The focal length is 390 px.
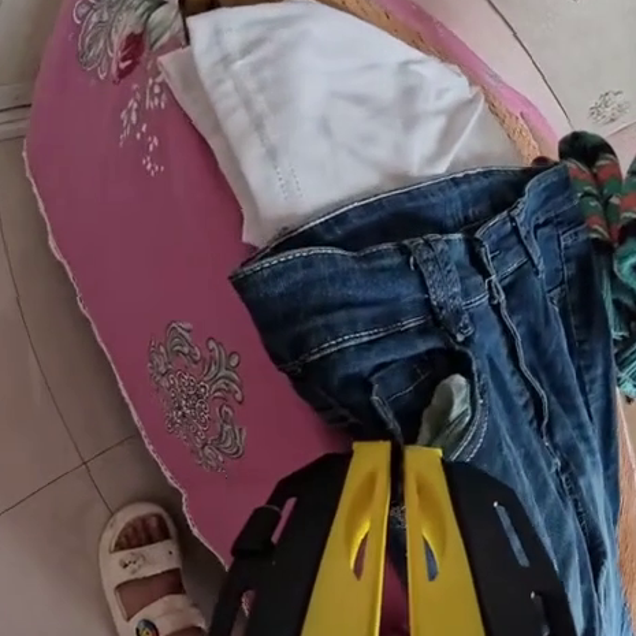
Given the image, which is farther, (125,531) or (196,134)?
(125,531)

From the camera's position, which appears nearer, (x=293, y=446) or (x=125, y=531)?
(x=293, y=446)

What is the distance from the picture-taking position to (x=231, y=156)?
0.672ft

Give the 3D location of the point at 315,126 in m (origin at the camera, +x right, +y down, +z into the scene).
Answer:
(-0.006, -0.108, 0.212)

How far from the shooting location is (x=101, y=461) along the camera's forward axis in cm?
55.1

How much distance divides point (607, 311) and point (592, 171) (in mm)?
229

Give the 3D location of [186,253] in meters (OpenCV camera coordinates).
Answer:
(-0.085, -0.044, 0.253)

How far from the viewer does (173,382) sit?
1.019 ft

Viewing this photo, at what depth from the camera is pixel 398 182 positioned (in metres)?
0.243

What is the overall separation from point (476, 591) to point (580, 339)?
378 mm

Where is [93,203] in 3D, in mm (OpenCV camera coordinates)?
(-211, -119, 343)

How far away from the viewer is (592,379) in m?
0.336

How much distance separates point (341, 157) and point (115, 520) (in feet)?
1.913

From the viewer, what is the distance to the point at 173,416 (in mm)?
331

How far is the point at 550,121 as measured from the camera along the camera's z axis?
3.940 feet

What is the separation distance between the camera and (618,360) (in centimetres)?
37.4

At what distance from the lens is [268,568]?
2.76 inches

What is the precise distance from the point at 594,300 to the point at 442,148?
0.770 ft

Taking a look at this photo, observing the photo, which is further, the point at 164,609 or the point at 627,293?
the point at 164,609

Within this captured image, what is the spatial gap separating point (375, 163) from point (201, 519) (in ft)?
1.183

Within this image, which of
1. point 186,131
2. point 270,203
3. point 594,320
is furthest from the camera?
point 594,320

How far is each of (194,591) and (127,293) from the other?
0.501 metres

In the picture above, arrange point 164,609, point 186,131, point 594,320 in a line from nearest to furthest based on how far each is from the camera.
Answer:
point 186,131, point 594,320, point 164,609
